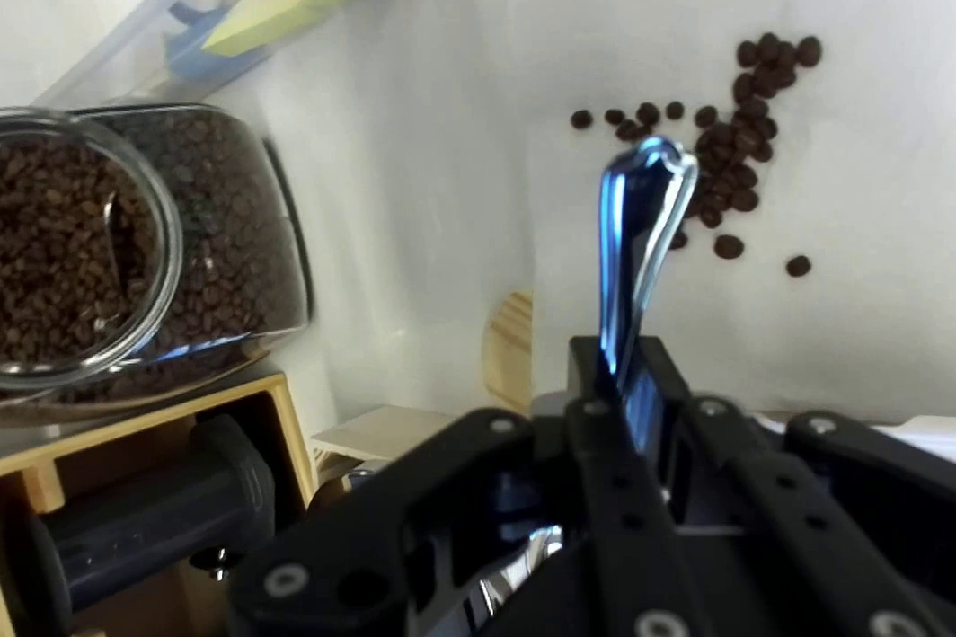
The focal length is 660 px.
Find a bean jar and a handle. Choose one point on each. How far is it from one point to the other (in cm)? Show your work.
Bean jar: at (111, 280), depth ≈ 35.6 cm
Handle: at (650, 175), depth ≈ 13.6 cm
Gap across the image ≈ 23.8 cm
Depth gap = 35.6 - 13.6 = 22.0 cm
Straight-line distance = √(gap across the image² + depth gap²) = √(23.8² + 22.0²) = 32.4 cm
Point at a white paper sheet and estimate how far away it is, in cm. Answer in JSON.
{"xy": [909, 189], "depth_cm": 22.9}
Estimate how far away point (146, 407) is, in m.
0.382
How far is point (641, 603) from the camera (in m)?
0.072
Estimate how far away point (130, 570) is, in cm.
38.2
